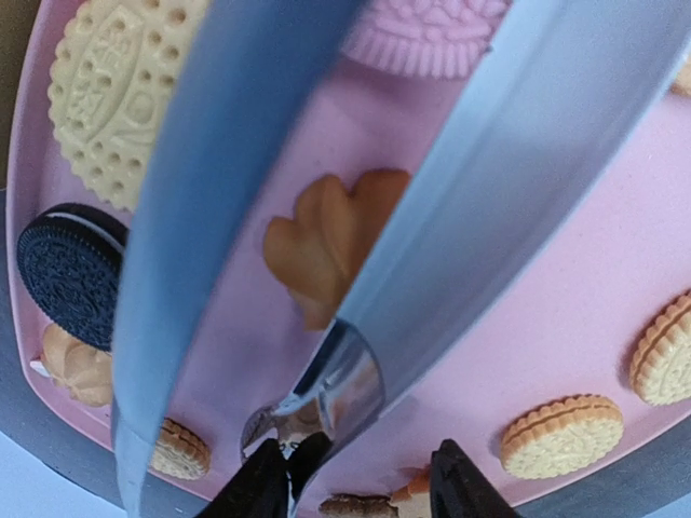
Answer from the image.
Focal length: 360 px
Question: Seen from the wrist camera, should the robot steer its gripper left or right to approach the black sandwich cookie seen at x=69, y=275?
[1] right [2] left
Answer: [2]

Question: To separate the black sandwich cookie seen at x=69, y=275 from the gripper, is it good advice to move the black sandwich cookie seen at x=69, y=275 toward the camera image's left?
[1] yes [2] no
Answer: [1]

